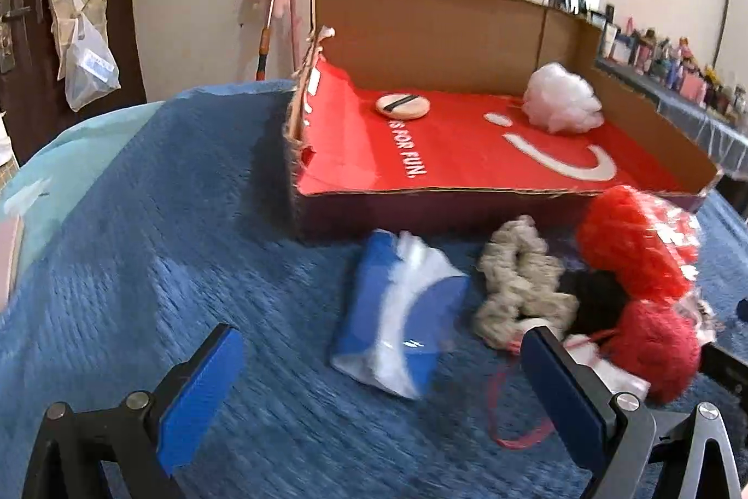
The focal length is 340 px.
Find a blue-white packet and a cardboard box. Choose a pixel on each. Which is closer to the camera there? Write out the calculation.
Blue-white packet: at (399, 314), depth ≈ 14.0 cm
Cardboard box: at (492, 212), depth ≈ 17.6 cm
Depths: 14.0 < 17.6
Closer: blue-white packet
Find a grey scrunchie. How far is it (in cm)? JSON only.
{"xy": [520, 282], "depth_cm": 14.7}
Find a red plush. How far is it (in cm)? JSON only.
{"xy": [653, 348], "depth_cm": 10.7}
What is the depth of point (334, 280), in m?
0.164
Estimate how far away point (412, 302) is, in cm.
14.5
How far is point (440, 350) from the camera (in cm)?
14.1
